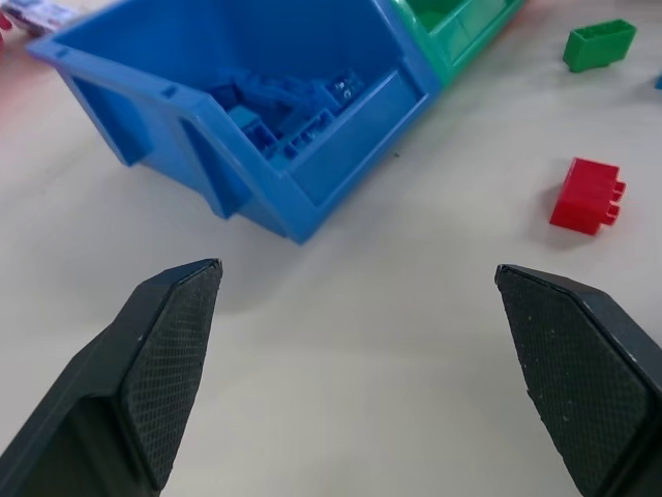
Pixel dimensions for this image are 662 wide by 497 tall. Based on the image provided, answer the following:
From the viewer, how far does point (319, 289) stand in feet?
0.654

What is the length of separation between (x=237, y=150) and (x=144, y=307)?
0.109m

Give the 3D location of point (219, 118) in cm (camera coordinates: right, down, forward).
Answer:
(-4.4, -5.2, 16.2)

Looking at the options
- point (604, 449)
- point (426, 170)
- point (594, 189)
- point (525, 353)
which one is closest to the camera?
point (604, 449)

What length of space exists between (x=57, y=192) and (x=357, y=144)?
23.7 centimetres

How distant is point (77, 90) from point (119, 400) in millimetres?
246

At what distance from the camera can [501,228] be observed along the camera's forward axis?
0.201 meters

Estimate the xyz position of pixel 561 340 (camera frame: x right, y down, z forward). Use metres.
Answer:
(0.043, 0.017, 0.076)

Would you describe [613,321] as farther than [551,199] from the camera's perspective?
No

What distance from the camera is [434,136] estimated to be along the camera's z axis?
253 mm

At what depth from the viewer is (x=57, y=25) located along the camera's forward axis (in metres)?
0.401

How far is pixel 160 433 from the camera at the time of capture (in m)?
0.067

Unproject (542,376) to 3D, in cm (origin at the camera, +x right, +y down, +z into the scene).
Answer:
(4.3, 2.5, 8.2)

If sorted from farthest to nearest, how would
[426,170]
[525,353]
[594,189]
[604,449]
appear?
[426,170] → [594,189] → [525,353] → [604,449]

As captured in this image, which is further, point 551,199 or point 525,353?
point 551,199

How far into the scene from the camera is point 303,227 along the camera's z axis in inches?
7.35

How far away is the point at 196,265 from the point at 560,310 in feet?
0.248

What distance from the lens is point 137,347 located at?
0.204 ft

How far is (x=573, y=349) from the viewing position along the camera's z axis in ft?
0.236

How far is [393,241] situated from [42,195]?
26.5 cm

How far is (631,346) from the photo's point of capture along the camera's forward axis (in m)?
0.063

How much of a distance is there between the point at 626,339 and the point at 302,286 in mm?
151

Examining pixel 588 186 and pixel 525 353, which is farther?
pixel 588 186
